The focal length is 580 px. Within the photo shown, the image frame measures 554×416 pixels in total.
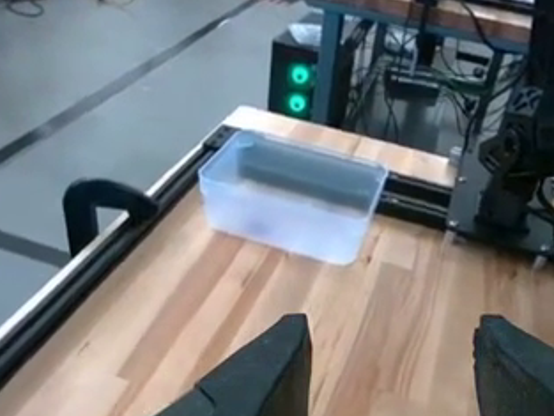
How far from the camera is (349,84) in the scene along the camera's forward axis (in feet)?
7.289

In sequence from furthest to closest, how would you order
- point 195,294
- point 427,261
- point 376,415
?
point 427,261 > point 195,294 > point 376,415

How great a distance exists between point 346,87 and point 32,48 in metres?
1.933

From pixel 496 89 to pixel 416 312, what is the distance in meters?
2.304

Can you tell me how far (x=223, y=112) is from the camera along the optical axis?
9.295 feet

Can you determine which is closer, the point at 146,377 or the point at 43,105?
the point at 146,377

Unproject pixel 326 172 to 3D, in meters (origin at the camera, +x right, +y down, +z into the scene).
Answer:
(0.061, -0.041, 0.682)

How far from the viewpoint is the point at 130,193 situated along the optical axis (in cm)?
61.4

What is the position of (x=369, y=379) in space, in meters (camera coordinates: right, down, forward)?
(0.080, 0.149, 0.482)

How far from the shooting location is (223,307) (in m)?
0.547

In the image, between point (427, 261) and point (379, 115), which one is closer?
point (427, 261)

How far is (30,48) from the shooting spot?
128.15 inches

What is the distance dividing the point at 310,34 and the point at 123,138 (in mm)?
921

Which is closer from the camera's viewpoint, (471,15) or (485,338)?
(485,338)

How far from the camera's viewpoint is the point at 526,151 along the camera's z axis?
57.5 cm

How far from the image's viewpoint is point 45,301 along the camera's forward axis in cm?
52.1

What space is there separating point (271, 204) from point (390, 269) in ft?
0.474

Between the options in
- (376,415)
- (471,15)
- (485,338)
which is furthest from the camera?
(471,15)

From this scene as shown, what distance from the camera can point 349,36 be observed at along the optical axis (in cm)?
187.5

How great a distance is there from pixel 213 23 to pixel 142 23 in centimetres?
43.5

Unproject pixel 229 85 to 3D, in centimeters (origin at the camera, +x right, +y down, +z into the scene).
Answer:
(-23.5, -62.9, 308.1)

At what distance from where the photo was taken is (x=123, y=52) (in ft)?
10.915

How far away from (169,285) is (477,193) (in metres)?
0.389
